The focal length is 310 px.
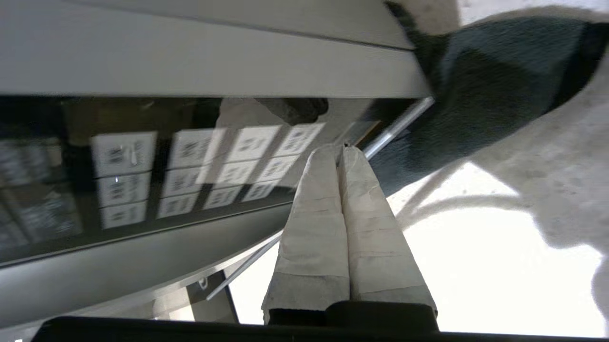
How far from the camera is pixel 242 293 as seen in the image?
42.4 centimetres
